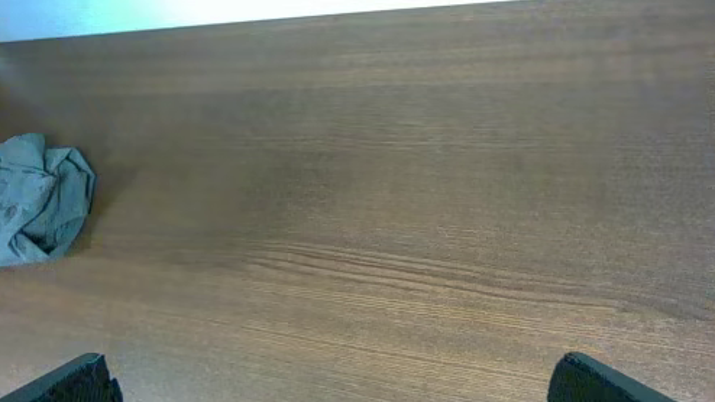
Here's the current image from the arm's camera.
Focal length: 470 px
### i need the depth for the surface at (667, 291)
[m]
approximately 0.437m

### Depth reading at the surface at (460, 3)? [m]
approximately 0.669m

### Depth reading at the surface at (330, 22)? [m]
approximately 0.711m

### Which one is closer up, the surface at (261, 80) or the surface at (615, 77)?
the surface at (615, 77)

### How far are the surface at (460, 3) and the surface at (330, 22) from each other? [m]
approximately 0.190m

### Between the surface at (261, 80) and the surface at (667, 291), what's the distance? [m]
approximately 0.553m

